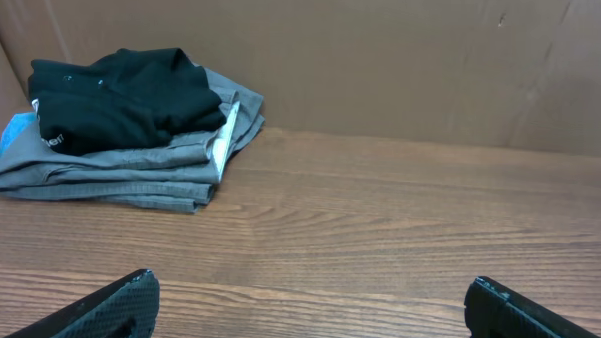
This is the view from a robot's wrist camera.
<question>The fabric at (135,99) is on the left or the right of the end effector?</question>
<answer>Left</answer>
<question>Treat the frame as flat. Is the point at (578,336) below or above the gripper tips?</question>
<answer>Below</answer>
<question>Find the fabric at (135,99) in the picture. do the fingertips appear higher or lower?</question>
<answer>Lower</answer>
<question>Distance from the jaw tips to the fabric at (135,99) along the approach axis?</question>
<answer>33.4 cm</answer>
